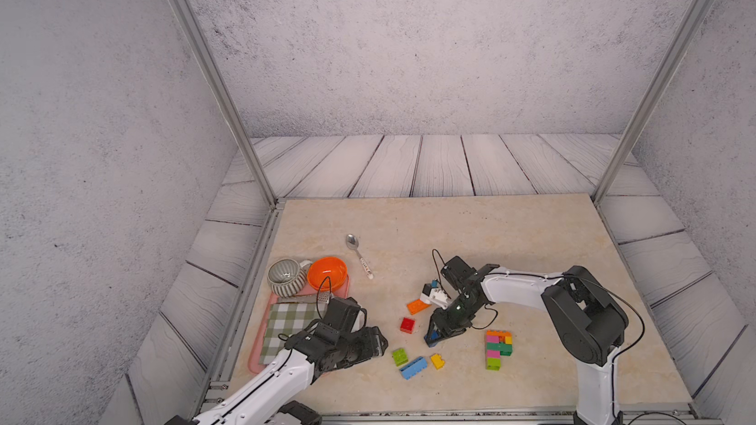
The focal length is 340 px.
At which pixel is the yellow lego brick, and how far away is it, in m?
(436, 361), 0.858 m
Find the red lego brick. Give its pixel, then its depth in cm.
(407, 324), 91.3 cm
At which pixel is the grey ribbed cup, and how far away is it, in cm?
(287, 277), 101.8 cm
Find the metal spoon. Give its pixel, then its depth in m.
(351, 239), 1.099 m
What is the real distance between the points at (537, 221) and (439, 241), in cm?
35.2
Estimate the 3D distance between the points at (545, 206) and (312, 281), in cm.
82.2
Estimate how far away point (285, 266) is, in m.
1.006
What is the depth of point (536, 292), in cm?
57.8
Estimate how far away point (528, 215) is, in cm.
119.4
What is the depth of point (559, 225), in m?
1.161
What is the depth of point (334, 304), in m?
0.676
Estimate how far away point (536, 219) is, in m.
1.182
